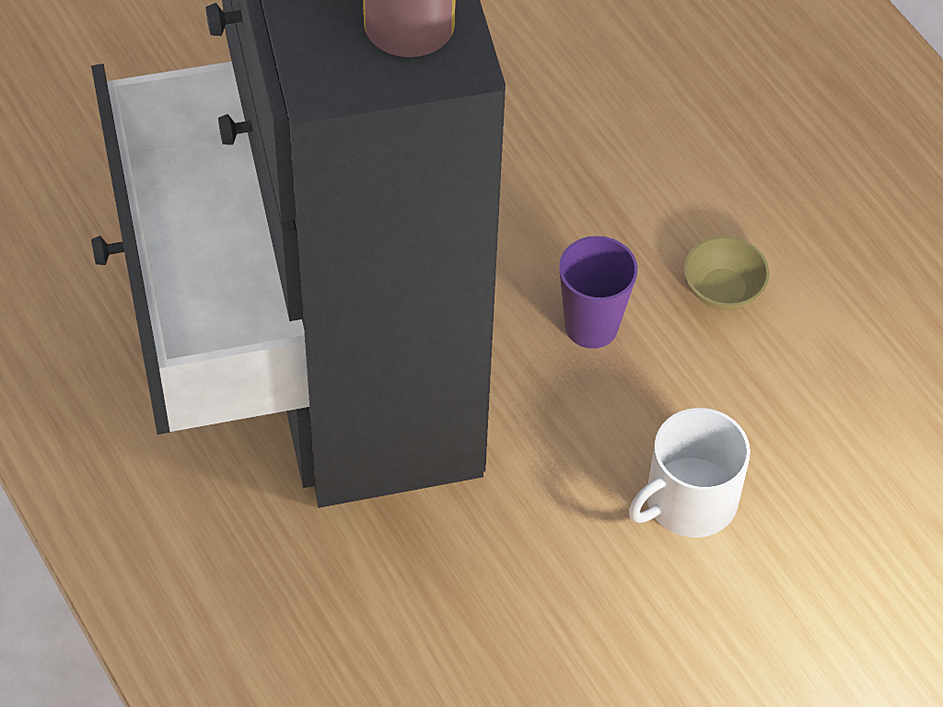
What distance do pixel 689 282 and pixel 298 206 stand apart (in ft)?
2.10

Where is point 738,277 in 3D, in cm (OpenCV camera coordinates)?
(27.8, -7.9, 241.0)

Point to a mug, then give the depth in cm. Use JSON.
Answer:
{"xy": [694, 473], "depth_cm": 227.9}

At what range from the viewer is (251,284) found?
7.225 feet

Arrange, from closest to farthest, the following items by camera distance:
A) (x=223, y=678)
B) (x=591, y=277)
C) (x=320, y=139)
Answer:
(x=320, y=139)
(x=223, y=678)
(x=591, y=277)

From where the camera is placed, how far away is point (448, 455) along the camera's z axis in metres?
2.23

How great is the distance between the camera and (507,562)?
7.300ft

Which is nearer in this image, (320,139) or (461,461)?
(320,139)

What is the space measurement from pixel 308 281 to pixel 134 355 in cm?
46.6

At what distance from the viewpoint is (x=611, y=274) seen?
2.34 metres

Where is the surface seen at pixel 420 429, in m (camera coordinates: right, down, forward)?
(-0.048, 0.071, 2.173)

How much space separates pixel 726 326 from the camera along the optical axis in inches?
93.73

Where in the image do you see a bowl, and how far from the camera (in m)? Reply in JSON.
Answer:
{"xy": [726, 272], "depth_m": 2.412}

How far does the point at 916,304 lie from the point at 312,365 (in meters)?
0.70

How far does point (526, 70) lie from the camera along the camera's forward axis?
2562mm

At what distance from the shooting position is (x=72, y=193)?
2456 millimetres

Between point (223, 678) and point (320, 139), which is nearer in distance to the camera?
point (320, 139)

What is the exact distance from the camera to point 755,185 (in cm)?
248.1

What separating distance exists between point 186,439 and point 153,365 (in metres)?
0.29
